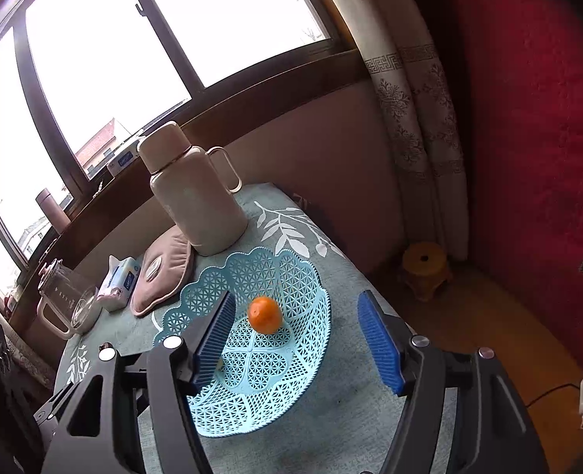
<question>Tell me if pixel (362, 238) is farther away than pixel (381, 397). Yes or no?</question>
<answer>yes</answer>
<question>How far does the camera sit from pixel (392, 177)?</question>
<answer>33.9 inches</answer>
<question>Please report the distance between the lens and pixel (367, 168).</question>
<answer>31.7 inches</answer>
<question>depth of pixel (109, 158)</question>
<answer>23.9 inches</answer>
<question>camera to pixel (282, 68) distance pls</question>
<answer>25.5 inches</answer>
